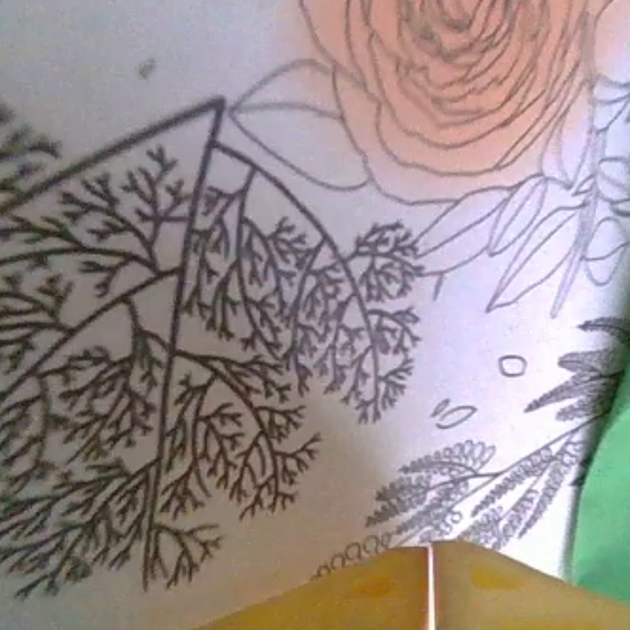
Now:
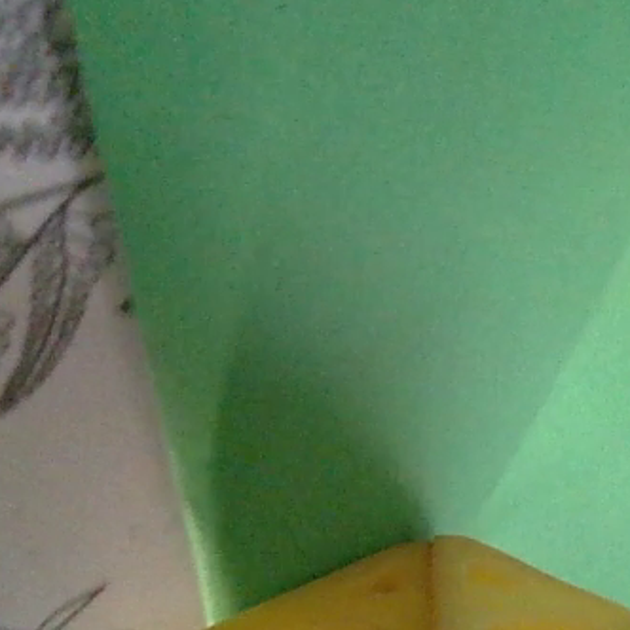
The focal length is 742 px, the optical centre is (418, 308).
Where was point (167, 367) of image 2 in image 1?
[576, 511]
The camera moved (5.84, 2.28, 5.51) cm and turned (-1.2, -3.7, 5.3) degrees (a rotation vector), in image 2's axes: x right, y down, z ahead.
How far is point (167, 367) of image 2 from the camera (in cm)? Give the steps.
In image 1: (576, 511)
Lens distortion: small
With the camera's turn undone = (576, 511) rotated by (1.2, 3.7, -5.3) degrees = (644, 480)
Shift in x = 644 - 167 = 477 px
Pixels from centre = 644 - 418 = 226 px
Depth = (focal length * move right - pixels from centre * move ahead) / shift = (742 * 5.84 - 226 * 5.51) / 477 = (4333.28 - 1245.26) / 477 = 3088.02 / 477 = 6.5 cm
